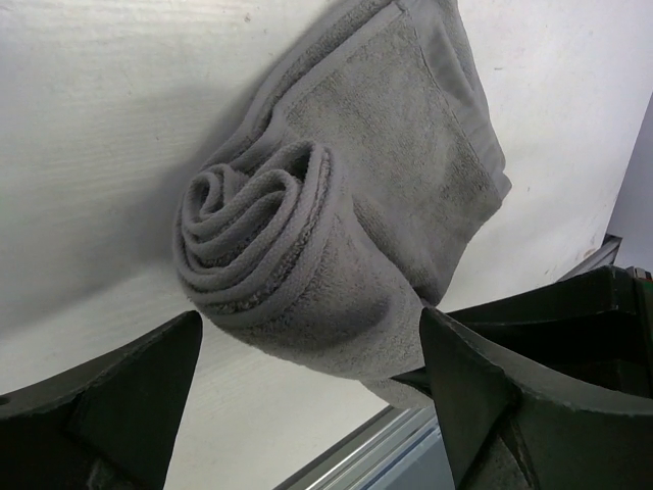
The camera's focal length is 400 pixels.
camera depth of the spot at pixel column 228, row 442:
239 mm
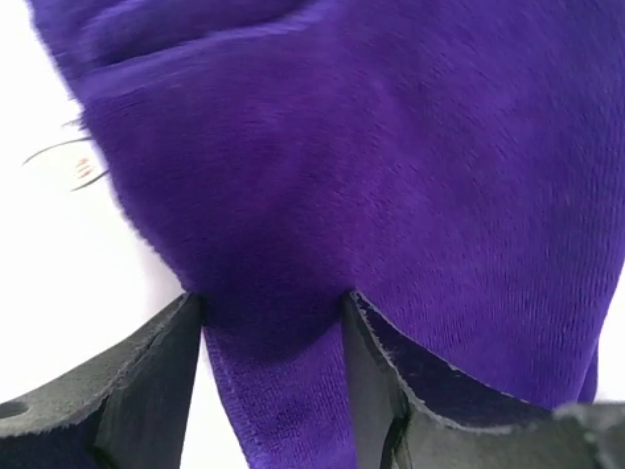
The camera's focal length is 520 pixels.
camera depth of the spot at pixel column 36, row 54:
112 mm
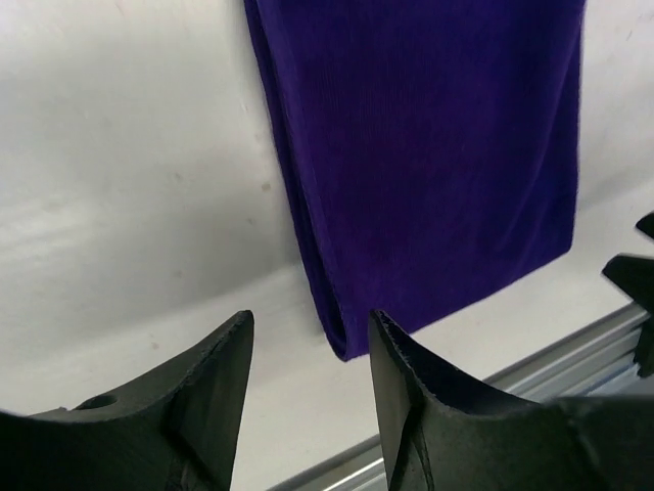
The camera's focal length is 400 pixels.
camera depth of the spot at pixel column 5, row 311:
142 mm
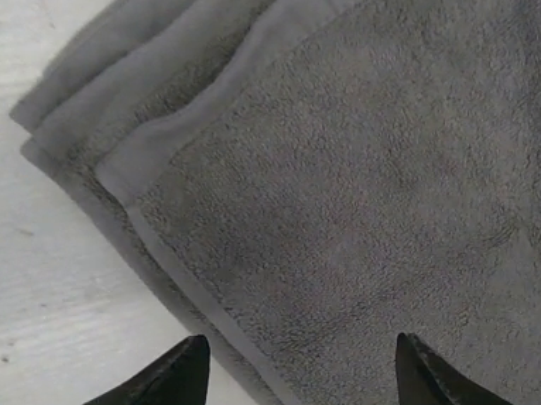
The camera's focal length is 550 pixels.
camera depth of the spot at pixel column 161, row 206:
200 mm
